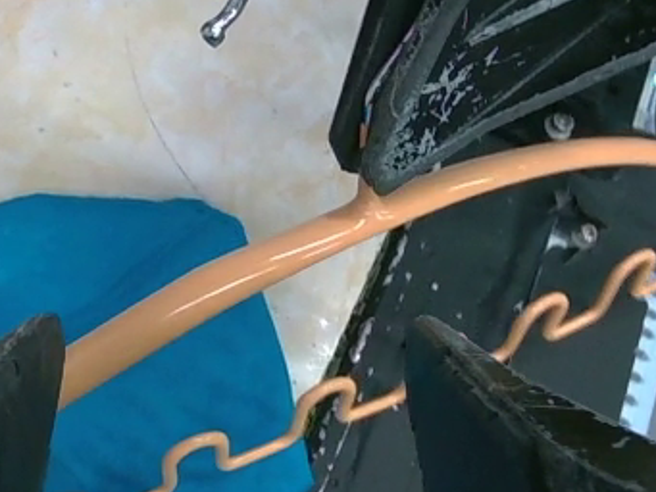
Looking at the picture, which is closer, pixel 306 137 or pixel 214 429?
pixel 214 429

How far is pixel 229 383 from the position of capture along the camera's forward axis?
285 millimetres

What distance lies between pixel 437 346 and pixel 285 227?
201 mm

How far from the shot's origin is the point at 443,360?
0.127 metres

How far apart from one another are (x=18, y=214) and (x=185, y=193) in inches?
2.84

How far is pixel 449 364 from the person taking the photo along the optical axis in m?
0.124

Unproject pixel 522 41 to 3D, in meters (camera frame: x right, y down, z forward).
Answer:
(0.040, -0.043, 0.164)

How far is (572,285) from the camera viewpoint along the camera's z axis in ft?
1.154

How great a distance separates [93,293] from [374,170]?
0.517 feet

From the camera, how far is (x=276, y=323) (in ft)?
1.027

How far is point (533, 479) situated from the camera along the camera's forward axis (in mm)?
90

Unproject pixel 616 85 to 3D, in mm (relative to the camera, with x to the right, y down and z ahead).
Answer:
(140, -79, 388)

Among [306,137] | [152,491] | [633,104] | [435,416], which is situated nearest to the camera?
[435,416]

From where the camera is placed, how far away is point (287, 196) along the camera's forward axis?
333mm

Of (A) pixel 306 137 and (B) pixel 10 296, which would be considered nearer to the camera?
(B) pixel 10 296

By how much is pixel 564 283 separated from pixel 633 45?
0.195m

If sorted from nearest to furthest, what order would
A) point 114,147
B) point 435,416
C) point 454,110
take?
point 435,416, point 454,110, point 114,147

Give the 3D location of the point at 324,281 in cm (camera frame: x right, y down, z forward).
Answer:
(-0.2, 1.5, 32.5)

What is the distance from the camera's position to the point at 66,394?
6.04 inches

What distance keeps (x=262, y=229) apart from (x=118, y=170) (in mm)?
67

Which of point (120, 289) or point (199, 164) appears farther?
point (199, 164)

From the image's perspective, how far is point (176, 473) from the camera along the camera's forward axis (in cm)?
26.5

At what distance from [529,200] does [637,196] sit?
5.5 centimetres
